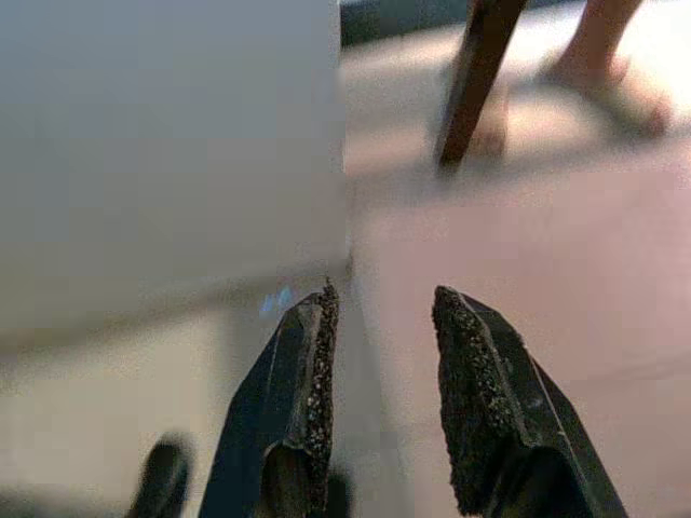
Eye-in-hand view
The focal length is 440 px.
In this image, the depth of the spot at (x=553, y=162) is roughly 839mm.
In this image, the depth of the spot at (x=406, y=150) is roughly 861mm.
In this image, the depth of the spot at (x=246, y=433) is roughly 70mm.
In this image, the depth of the spot at (x=629, y=121) is roughly 864mm.
In this image, the depth of the spot at (x=655, y=206) is roughly 810mm.
In this image, the depth of the spot at (x=552, y=424) is roughly 68mm.
